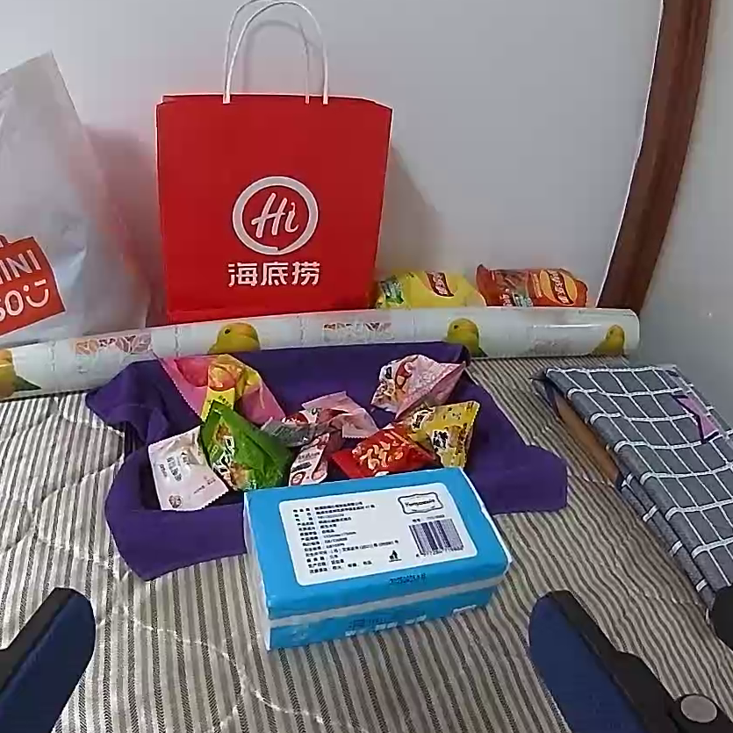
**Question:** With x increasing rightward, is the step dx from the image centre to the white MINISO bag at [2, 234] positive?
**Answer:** no

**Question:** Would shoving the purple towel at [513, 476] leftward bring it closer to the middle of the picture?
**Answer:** yes

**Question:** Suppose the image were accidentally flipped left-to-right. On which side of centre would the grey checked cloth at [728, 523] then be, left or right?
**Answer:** left

